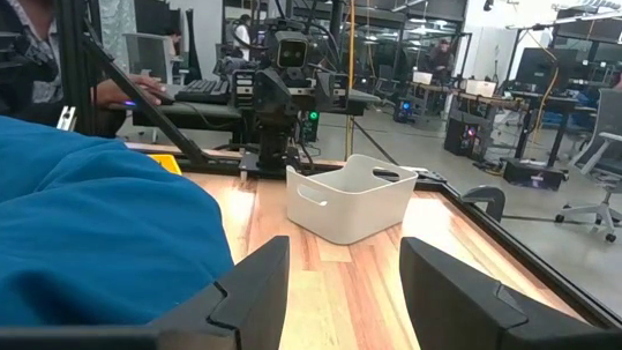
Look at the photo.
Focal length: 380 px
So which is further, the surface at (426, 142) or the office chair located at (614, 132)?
Probably the surface at (426, 142).
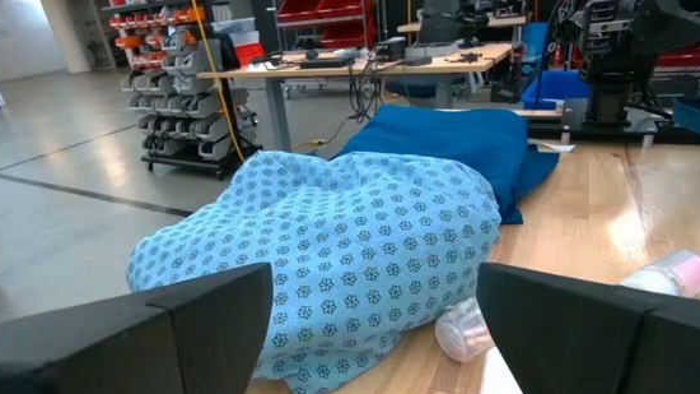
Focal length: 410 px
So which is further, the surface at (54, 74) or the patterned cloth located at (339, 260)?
Probably the surface at (54, 74).
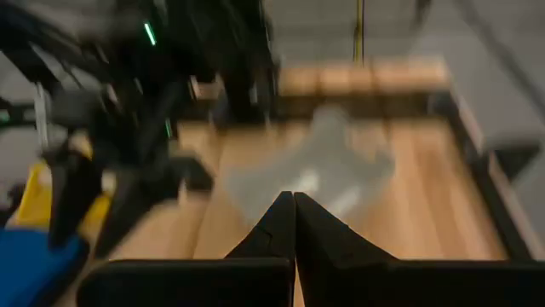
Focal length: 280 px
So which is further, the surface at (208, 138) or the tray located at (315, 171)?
Probably the surface at (208, 138).
